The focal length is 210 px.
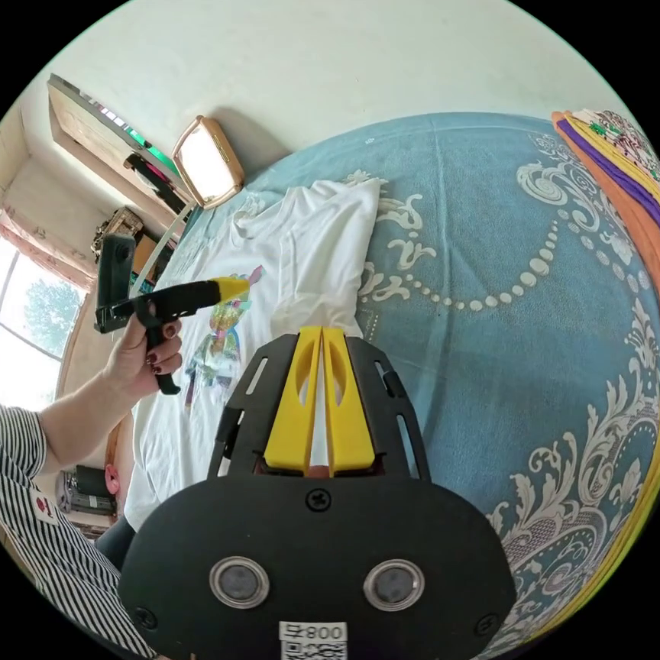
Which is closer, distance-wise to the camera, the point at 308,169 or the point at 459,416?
the point at 459,416

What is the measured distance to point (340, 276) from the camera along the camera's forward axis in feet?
0.864

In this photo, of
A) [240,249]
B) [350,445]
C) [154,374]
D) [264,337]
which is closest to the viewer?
[350,445]

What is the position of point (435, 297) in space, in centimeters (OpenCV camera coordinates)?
(10.7, -3.3, 20.1)

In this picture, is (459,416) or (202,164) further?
(202,164)

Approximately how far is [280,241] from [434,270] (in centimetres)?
28.1

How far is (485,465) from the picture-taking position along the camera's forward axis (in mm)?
119

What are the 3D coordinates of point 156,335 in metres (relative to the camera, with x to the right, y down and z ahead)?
(-0.181, 0.005, 0.178)

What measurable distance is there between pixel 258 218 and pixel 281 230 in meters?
0.117

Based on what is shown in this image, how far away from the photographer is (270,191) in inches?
21.12

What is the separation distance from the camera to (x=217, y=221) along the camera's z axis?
0.718 m

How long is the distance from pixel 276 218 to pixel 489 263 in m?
0.408

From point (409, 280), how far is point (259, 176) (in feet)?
2.676

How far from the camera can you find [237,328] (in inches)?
13.16

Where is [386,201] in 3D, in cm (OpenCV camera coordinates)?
(8.9, -19.9, 29.3)

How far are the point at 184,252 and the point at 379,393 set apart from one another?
1082 mm

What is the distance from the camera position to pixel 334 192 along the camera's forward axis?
346 mm

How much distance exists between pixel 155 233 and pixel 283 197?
8.110ft

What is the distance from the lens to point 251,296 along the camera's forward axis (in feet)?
1.148

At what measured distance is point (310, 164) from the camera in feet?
1.620

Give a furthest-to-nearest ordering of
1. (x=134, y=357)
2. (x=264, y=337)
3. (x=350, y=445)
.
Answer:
(x=264, y=337)
(x=134, y=357)
(x=350, y=445)

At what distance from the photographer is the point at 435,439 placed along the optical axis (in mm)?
148
